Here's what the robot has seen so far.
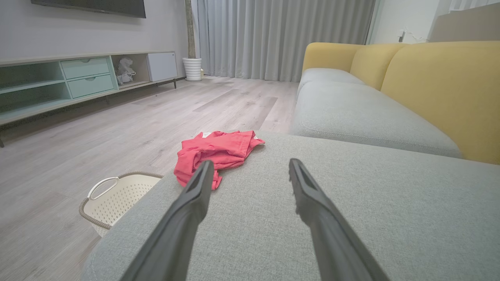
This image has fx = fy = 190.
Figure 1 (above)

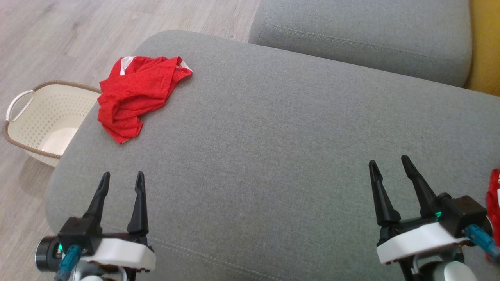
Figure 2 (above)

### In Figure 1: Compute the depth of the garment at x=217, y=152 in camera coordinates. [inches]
Around 14.9 inches.

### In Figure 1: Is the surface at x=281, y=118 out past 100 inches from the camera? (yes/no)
no

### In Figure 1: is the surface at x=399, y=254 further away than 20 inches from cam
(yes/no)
no

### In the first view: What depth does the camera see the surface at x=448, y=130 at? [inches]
Depth: 28.1 inches.

